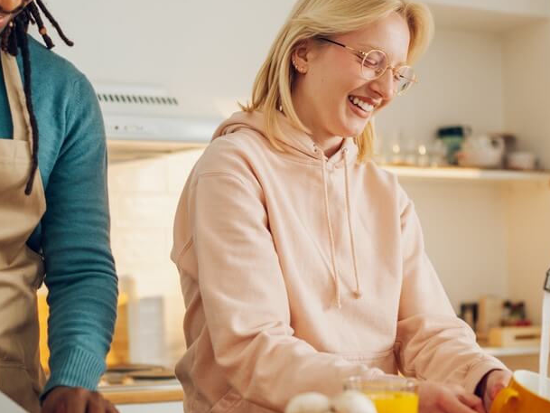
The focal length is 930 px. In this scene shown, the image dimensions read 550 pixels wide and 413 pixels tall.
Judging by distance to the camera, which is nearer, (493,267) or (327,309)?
(327,309)

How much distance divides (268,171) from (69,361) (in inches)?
18.7

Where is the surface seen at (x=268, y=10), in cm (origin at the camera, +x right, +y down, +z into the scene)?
(-2, -72, 341)

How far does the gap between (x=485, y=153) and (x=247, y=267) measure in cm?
262

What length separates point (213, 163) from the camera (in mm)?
1464

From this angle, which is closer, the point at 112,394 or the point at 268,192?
the point at 268,192

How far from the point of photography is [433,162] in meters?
3.78

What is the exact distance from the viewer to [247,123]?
1.59m

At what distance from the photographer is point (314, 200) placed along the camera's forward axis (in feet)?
5.10

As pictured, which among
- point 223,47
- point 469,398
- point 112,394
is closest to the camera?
point 469,398

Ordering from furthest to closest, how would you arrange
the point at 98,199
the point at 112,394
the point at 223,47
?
the point at 223,47, the point at 112,394, the point at 98,199

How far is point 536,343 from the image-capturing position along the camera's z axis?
3.76 meters

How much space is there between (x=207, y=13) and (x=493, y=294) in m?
1.79

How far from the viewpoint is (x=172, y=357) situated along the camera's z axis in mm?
3332

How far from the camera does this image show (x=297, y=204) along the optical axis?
153cm

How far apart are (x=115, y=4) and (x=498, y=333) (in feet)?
6.32

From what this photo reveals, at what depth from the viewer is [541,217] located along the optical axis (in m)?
3.95

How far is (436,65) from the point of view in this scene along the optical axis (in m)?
4.06

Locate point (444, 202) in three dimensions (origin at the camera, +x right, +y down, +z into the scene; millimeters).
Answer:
(716, -16, 4029)

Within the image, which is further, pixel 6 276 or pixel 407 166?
pixel 407 166

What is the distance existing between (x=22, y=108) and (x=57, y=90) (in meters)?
0.08

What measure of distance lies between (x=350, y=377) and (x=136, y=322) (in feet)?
7.35

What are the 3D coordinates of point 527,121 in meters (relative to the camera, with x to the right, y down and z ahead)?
(1.06, -0.36, 4.05)
